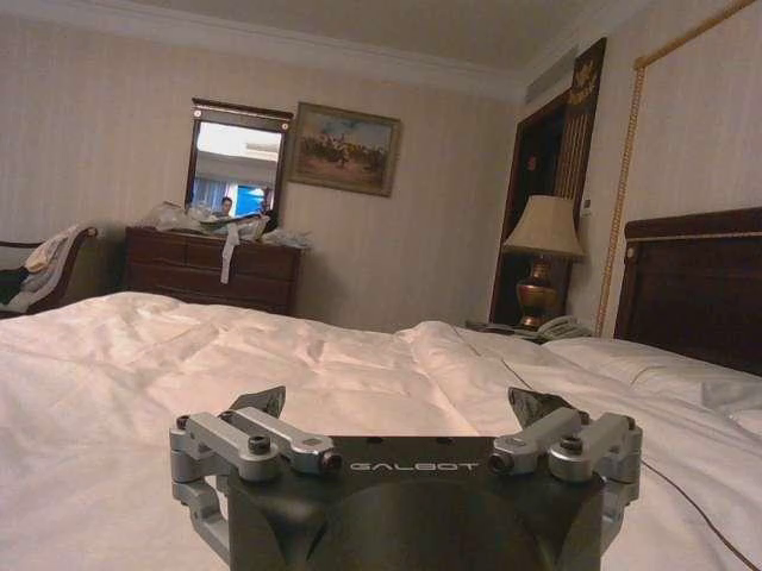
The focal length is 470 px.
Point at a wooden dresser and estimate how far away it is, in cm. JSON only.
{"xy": [173, 264], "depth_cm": 316.8}
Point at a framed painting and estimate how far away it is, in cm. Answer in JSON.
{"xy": [345, 149], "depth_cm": 371.5}
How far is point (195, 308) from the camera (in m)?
1.680
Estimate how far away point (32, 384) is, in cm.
70.6
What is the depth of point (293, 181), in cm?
369.9
